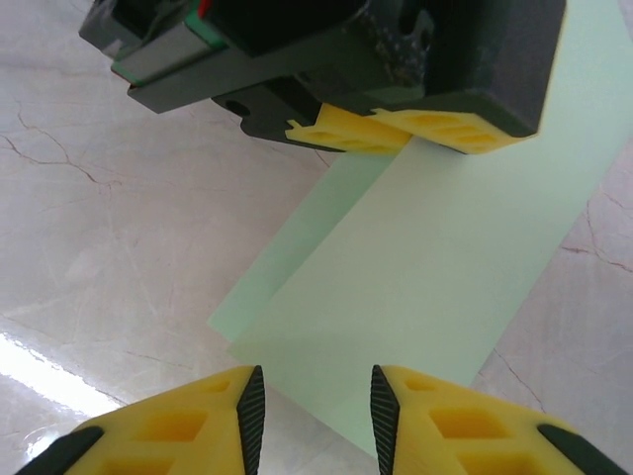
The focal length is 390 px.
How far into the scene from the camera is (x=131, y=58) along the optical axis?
7.7cm

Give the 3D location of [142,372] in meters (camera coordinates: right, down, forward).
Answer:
(-0.059, 0.047, 0.135)

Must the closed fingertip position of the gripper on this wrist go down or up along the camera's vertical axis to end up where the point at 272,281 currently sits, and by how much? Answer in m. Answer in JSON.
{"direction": "up", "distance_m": 0.019}

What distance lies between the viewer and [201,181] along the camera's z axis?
0.479ft

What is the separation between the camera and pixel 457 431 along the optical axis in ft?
0.230

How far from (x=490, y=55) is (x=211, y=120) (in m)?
0.112

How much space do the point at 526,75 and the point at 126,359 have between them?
0.468 ft

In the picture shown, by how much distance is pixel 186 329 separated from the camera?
13.9cm

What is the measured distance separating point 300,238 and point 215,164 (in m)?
0.043

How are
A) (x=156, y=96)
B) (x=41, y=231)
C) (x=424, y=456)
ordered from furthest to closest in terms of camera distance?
(x=41, y=231) → (x=156, y=96) → (x=424, y=456)

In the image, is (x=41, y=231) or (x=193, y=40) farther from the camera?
(x=41, y=231)

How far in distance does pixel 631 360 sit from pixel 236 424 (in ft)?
0.591

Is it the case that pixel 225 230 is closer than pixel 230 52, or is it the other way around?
pixel 230 52

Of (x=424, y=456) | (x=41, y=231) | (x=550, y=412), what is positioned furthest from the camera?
(x=550, y=412)

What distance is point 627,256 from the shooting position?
171mm

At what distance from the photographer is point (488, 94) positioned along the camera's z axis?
0.199ft

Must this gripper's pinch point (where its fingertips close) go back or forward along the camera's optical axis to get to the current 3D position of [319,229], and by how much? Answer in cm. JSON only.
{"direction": "forward", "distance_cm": 5.7}

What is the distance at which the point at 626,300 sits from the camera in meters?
0.169

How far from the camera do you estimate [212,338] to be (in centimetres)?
14.0

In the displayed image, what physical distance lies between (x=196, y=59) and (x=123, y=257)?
0.094 meters

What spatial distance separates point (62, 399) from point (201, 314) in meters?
0.053

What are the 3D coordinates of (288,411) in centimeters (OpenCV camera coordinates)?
(-0.9, 6.3, 14.1)

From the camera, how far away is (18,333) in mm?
131

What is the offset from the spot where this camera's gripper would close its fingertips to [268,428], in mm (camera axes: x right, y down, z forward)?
(-17, 34, 47)

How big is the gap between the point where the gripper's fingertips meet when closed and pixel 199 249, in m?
0.073

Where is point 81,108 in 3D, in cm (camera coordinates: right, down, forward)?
(-8.5, -4.8, 14.2)
